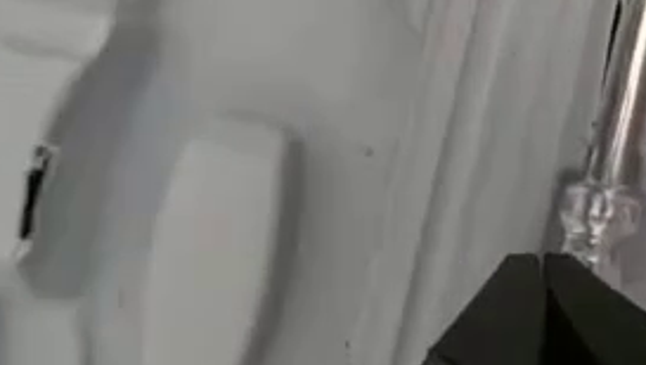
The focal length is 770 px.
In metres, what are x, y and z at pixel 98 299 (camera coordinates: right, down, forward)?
(-0.040, 0.021, 0.150)

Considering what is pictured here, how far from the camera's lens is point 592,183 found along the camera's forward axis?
0.385 feet

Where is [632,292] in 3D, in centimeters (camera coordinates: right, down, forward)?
(5.1, 1.8, 12.0)

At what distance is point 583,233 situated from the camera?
11.9 cm

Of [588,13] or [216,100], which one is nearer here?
[588,13]

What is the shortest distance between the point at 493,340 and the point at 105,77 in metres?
0.092

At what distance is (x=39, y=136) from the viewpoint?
138 mm

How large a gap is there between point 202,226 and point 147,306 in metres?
0.018

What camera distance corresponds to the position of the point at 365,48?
0.130 meters

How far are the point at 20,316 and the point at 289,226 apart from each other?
0.178ft

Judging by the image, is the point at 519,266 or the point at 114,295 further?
the point at 114,295

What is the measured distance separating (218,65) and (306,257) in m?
0.037

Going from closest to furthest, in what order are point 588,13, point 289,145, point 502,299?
point 502,299
point 588,13
point 289,145

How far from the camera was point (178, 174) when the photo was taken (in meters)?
0.139

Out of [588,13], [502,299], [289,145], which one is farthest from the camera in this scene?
[289,145]

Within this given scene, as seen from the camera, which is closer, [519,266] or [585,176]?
[519,266]

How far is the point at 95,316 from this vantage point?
0.150 metres

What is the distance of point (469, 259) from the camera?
12.3 centimetres

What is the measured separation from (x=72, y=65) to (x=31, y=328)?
1.99 inches

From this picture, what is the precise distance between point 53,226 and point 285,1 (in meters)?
0.057

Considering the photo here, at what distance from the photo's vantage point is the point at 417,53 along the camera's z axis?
125mm

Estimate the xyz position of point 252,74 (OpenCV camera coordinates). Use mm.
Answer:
(-12, -19, 139)

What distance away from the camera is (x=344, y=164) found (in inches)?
5.30
